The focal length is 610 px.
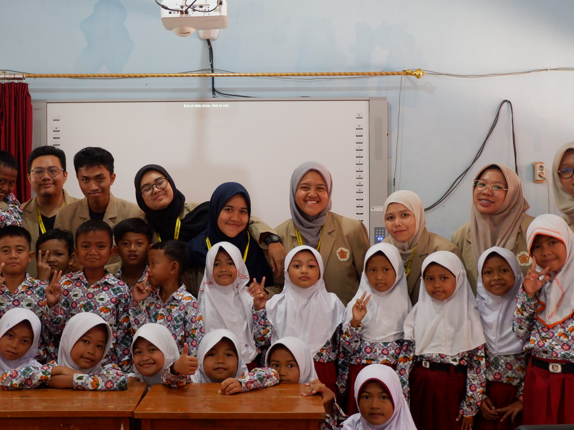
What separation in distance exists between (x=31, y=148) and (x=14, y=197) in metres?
1.24

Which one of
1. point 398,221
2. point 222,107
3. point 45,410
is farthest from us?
point 222,107

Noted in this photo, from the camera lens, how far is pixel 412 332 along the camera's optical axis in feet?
8.60

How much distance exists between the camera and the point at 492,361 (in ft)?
8.63

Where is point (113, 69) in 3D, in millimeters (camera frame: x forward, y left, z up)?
(4381, 1280, 1075)

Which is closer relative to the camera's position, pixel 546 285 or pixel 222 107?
pixel 546 285

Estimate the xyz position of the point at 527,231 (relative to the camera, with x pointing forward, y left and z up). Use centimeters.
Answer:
(259, -97, -7)

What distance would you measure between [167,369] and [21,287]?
2.74 ft

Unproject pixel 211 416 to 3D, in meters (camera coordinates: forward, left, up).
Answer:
(1.95, 0.25, -0.66)

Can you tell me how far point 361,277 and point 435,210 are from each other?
179cm

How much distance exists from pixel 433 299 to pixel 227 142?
2.20m

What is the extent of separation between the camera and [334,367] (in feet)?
8.79

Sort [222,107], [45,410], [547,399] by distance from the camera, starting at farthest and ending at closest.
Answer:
[222,107] → [547,399] → [45,410]

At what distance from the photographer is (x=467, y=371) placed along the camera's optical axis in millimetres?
2599

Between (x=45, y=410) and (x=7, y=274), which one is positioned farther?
(x=7, y=274)

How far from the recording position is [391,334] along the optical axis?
264 cm

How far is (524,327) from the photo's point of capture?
2523 mm

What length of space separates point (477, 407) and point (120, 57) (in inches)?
131

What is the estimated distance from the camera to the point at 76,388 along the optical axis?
2.20 metres

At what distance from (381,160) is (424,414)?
2192 mm

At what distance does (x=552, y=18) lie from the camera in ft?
15.2

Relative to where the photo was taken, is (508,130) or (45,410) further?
(508,130)

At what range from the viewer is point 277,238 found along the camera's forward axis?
9.71ft
